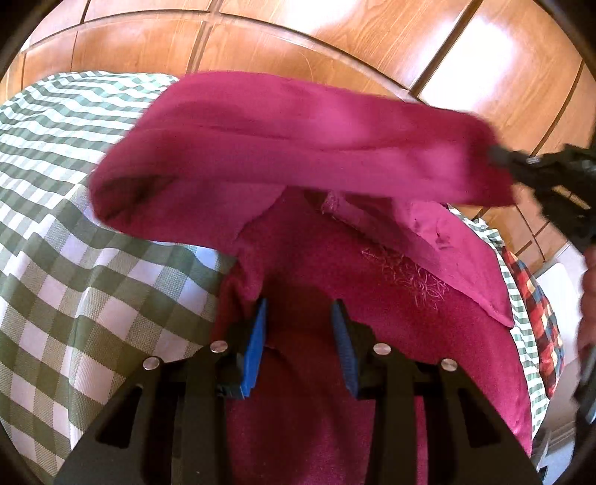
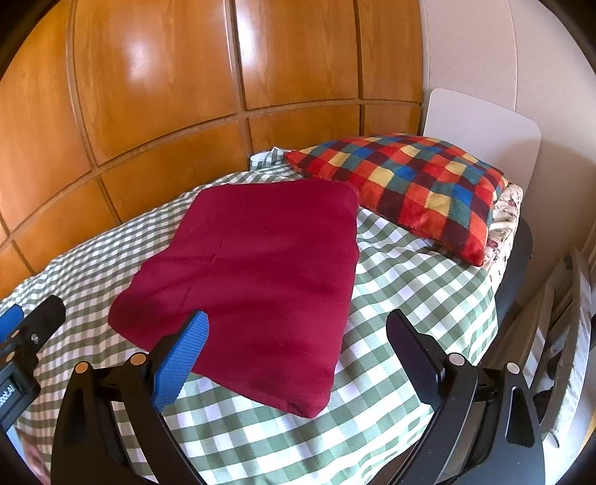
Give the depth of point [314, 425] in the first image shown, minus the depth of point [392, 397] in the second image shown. -6.4 cm
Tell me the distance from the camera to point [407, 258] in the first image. 18.1 cm
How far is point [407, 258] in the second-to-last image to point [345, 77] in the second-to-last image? 34.0 cm
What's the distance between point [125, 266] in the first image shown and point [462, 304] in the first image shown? 26.6 cm
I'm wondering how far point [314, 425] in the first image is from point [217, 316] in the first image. 7.1 cm
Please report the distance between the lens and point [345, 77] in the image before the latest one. 31.4 cm
